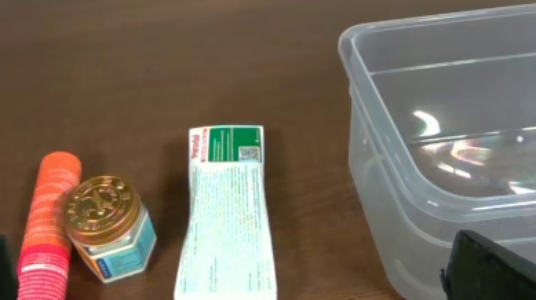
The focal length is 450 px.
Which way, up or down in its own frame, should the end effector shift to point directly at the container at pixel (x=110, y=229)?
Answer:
down
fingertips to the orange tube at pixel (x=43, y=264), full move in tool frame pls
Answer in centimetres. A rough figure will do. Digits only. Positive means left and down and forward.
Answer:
+10, +11, +10
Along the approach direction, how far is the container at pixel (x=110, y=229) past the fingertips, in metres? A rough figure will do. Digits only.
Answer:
0.11
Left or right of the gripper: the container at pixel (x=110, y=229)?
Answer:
left
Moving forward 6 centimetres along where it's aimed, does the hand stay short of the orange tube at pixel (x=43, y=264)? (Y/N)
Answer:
Y
